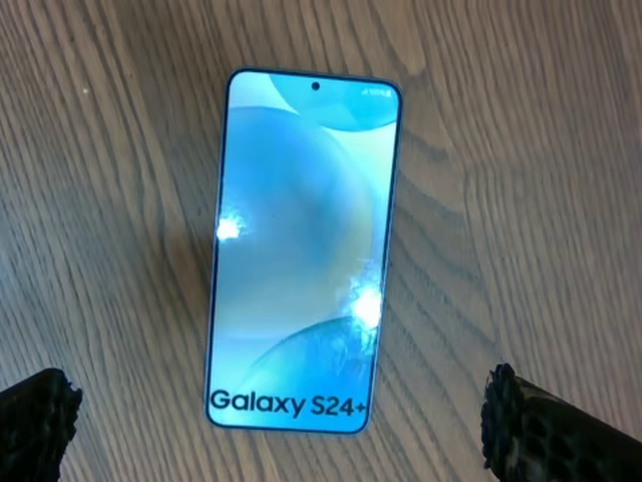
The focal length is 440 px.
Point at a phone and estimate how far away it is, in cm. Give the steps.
Position in the image: (312, 122)
Opposite edges: (284, 429), (316, 74)
Size in pixels = √((316 - 284)² + (429 - 74)²) = 356 px
Physical size ≈ 15.6 cm
Distance = focal length × physical size / size in pixels = 440 × 15.6 / 356 = 19.3 cm
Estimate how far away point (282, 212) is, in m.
0.187
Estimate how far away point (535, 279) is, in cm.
20.5
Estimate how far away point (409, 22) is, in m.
0.191
